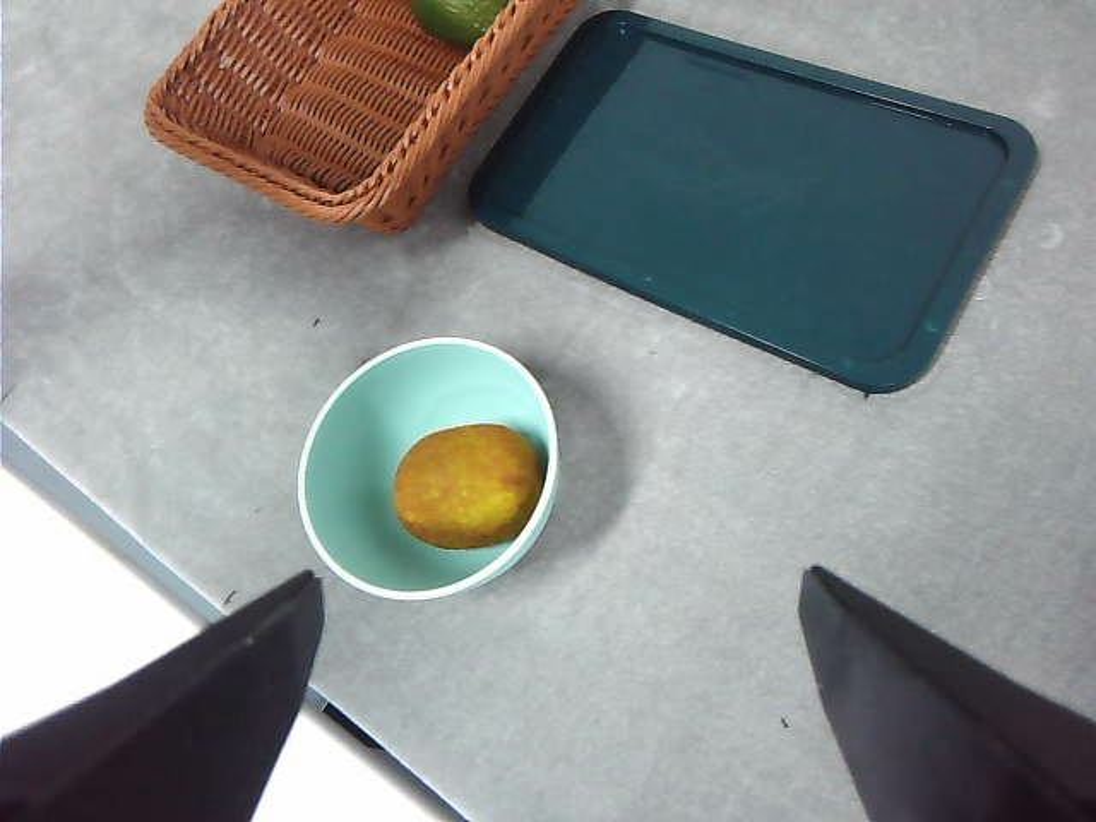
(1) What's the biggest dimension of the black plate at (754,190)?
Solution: about 0.272 m
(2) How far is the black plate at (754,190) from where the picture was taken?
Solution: about 0.412 m
